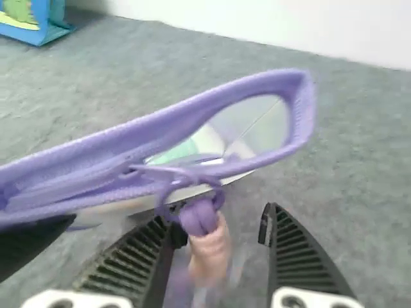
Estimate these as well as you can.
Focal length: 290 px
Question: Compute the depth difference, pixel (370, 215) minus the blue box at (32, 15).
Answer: Around -7.5 inches, I think.

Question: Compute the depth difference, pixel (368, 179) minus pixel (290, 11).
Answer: Around -5.2 inches, I think.

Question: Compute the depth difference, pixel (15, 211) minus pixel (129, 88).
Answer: Around -12.3 inches, I think.

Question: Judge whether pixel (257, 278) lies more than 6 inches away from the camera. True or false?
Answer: True

